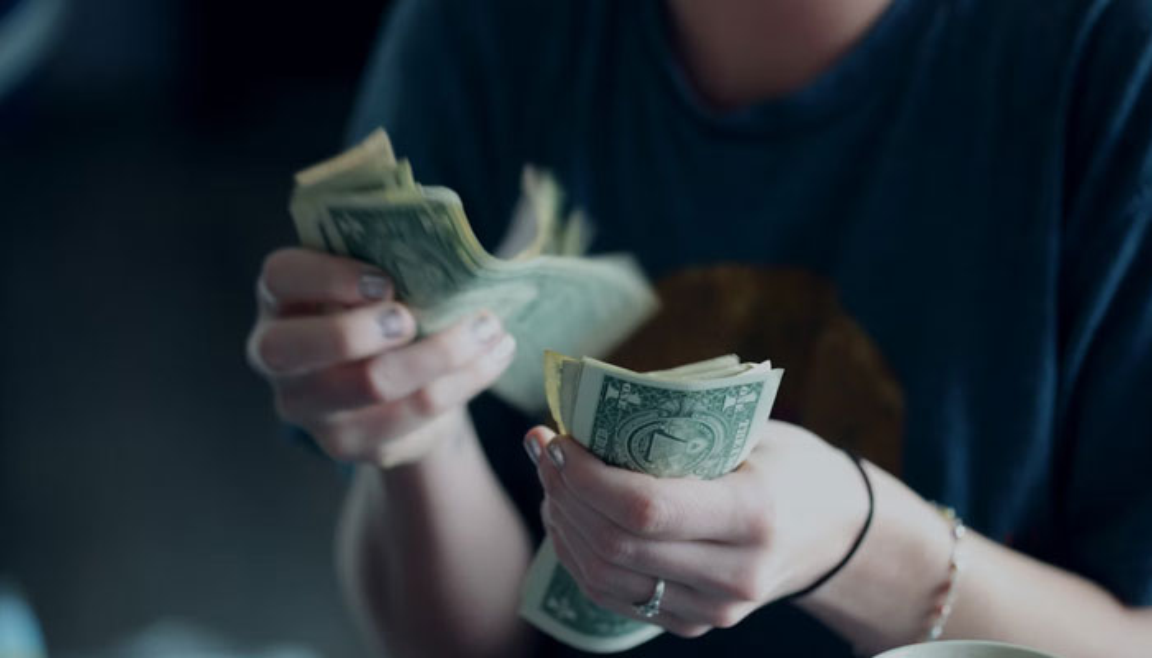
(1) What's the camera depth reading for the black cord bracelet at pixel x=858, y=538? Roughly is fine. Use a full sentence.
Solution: The z-distance from the camera to the black cord bracelet at pixel x=858, y=538 is 666 mm.
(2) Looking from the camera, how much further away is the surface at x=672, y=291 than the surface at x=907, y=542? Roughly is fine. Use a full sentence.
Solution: The depth of the surface at x=672, y=291 minus the depth of the surface at x=907, y=542 comes out to 151 mm.
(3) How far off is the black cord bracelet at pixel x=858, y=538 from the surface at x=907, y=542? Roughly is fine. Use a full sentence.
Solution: The 3D distance between the surface at x=907, y=542 and the black cord bracelet at pixel x=858, y=538 comes to 22 mm.
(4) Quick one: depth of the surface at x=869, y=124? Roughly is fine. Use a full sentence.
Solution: The camera sees the surface at x=869, y=124 at a depth of 815 mm.
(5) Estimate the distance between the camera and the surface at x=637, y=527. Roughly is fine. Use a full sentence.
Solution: From the lens, the surface at x=637, y=527 is about 606 mm away.
